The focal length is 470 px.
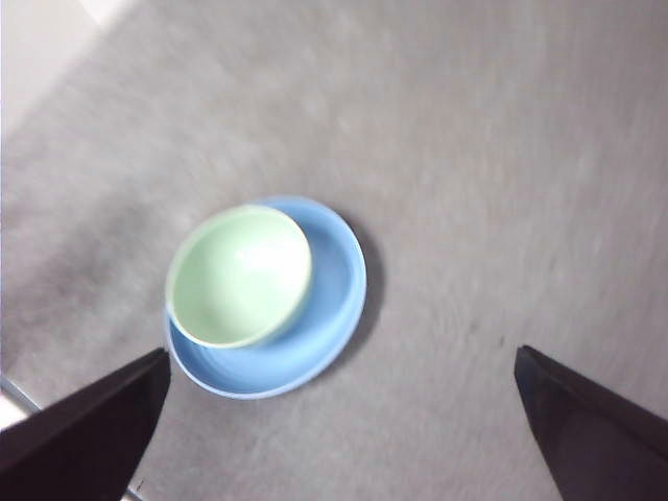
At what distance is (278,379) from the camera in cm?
41.6

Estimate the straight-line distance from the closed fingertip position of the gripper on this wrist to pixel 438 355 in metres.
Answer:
0.292

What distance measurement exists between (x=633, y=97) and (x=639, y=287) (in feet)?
0.688

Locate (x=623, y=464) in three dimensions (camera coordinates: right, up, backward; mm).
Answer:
(49, -38, -82)

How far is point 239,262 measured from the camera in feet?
1.570

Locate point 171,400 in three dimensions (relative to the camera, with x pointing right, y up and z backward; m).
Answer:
(-0.161, -0.143, -0.445)

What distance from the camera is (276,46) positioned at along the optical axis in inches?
26.09

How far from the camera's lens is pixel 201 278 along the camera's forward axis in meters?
0.464

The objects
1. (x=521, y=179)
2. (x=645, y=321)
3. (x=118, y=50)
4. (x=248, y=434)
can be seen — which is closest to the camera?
(x=645, y=321)

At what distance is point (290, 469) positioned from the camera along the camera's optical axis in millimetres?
386

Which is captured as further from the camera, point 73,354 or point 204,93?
point 204,93

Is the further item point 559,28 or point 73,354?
point 559,28

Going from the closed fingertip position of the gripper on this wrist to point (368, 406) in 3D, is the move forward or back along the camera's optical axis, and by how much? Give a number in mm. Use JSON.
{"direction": "forward", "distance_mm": 269}

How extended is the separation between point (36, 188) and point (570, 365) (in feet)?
2.236

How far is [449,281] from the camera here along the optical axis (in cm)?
42.7

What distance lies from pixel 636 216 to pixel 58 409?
450 millimetres

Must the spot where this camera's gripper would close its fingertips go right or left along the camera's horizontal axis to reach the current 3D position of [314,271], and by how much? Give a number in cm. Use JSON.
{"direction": "left", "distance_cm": 2.8}

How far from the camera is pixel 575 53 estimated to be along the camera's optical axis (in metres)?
0.517

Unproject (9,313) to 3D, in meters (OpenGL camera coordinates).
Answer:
(-0.386, -0.075, -0.548)

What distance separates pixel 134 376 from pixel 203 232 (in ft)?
1.209

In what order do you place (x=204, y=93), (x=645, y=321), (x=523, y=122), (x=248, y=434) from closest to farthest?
(x=645, y=321) → (x=248, y=434) → (x=523, y=122) → (x=204, y=93)

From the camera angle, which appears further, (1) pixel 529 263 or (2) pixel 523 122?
(2) pixel 523 122

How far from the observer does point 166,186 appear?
58.5 cm

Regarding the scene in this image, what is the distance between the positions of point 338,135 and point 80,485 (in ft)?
1.637

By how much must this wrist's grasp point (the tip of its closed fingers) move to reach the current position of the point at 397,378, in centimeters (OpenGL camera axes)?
(4.5, -8.0, -27.4)

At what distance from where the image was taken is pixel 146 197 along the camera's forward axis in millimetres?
584

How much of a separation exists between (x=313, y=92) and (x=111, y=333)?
1.210 feet
